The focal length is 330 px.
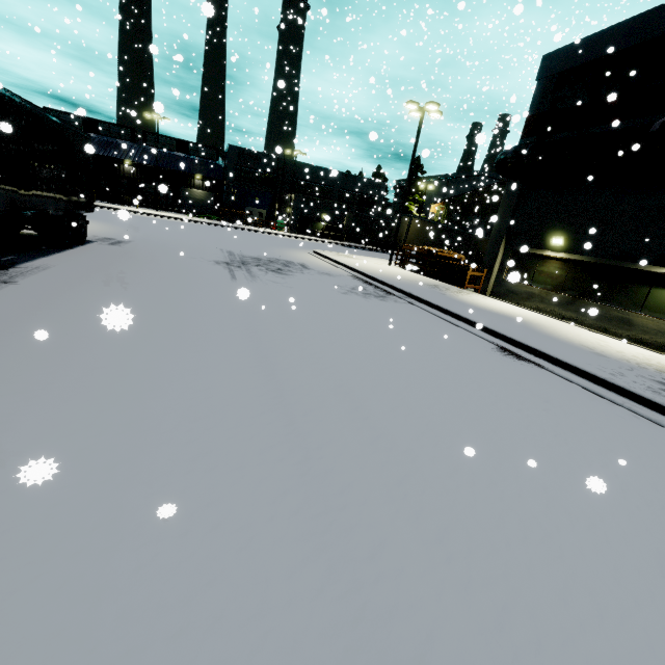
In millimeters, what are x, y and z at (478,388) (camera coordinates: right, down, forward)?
(2616, 996, 5957)

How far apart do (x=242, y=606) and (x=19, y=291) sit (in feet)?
25.7

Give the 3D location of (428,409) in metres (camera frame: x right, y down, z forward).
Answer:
(1.41, 1.14, 4.88)

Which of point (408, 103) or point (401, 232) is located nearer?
point (408, 103)

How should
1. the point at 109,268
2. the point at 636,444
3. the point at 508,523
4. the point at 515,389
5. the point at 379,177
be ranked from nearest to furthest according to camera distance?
the point at 508,523 < the point at 636,444 < the point at 515,389 < the point at 109,268 < the point at 379,177

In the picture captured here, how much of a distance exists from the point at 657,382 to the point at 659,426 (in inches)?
86.6

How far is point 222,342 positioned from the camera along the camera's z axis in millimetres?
5977

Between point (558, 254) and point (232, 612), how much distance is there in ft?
55.5

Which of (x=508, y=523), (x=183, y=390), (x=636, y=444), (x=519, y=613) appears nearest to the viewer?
(x=519, y=613)

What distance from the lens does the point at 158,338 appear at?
568 centimetres

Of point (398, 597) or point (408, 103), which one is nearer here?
point (398, 597)

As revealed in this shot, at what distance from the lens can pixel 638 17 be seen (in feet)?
38.8

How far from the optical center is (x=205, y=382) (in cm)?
451

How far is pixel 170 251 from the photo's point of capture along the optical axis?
48.2ft

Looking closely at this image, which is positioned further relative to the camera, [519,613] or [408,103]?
[408,103]

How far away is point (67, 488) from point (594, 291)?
54.2ft

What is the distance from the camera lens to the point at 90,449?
10.0ft

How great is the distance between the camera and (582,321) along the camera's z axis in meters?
13.4

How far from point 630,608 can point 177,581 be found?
3.27 meters

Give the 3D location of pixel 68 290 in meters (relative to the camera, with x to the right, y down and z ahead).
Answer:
(-5.81, -0.92, 7.30)

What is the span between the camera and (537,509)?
10.8 feet

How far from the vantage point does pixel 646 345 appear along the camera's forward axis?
37.4 ft

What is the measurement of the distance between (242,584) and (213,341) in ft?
14.2
